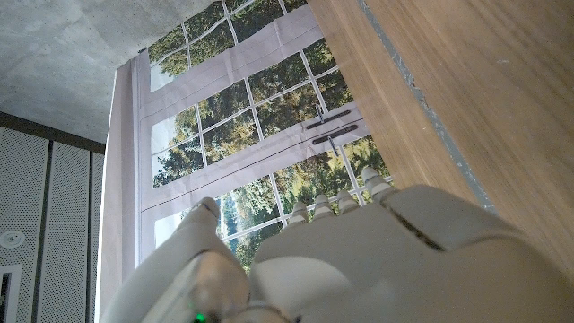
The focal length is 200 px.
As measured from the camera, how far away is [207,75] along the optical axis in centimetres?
71.8

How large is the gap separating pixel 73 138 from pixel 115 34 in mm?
769

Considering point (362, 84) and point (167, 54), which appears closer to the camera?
point (362, 84)

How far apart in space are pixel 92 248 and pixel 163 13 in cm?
115.2

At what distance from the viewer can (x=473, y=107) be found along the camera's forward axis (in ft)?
0.578

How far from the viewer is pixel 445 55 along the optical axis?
0.186m

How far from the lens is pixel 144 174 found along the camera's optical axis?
0.672 meters

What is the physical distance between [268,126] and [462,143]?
452 mm

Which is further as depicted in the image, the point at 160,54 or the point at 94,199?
the point at 94,199

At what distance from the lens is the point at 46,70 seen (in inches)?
35.31

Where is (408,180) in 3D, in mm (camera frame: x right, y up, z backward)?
(237, -24, -376)

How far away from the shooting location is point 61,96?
1.011 meters

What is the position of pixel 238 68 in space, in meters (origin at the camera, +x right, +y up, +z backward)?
(-0.153, 0.310, -0.685)

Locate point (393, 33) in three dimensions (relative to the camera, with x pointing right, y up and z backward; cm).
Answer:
(14.0, 15.5, -25.3)

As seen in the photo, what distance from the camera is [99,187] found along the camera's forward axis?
1239 millimetres

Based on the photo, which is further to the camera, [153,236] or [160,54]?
[160,54]

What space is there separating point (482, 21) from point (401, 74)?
131 millimetres

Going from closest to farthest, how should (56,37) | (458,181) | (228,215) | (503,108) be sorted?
(503,108)
(458,181)
(228,215)
(56,37)

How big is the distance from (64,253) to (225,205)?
3.409 feet

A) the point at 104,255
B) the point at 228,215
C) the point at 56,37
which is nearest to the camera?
the point at 228,215

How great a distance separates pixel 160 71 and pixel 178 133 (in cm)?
30.6

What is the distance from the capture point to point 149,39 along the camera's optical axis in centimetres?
89.0

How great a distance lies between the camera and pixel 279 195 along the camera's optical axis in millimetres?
525
